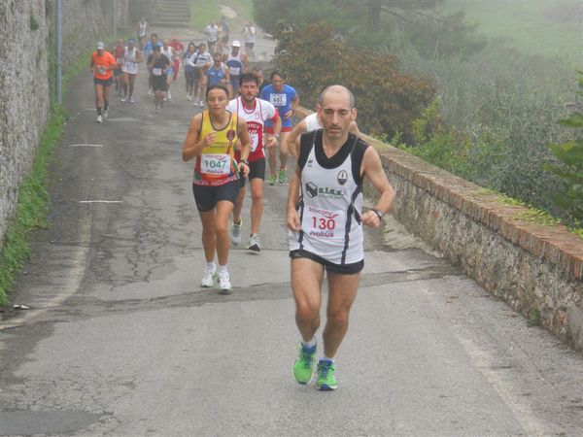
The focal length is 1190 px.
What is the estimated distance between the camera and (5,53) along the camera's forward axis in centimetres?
1334

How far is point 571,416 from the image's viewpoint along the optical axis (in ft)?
23.4

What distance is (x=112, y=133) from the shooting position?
2586 centimetres

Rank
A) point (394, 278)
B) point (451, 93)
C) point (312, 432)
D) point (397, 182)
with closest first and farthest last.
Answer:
point (312, 432), point (394, 278), point (397, 182), point (451, 93)

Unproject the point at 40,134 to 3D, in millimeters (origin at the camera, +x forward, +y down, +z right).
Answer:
(21172, -1501, -4485)

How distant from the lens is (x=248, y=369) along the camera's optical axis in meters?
8.11

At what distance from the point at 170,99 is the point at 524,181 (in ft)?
75.5

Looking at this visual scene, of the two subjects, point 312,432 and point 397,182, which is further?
point 397,182

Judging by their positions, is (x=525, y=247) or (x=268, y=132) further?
(x=268, y=132)

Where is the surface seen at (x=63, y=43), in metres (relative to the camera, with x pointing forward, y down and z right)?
(35.78, -5.29, -6.88)

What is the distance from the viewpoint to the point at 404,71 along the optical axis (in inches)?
1273

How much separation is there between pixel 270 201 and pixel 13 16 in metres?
4.87

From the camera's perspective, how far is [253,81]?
1379 centimetres

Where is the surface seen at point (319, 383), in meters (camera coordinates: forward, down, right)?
(7.59, 1.05, 0.18)

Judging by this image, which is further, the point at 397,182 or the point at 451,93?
the point at 451,93

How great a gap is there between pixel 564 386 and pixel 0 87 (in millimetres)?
7434

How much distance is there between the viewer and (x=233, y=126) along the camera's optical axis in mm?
11297

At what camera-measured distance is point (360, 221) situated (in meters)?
7.37

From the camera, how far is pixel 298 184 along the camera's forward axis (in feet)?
25.1

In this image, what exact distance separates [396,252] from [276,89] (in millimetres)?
5550

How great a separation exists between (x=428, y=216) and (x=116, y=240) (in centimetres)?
380

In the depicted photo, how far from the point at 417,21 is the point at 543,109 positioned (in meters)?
23.1

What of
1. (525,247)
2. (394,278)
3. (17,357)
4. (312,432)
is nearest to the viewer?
(312,432)
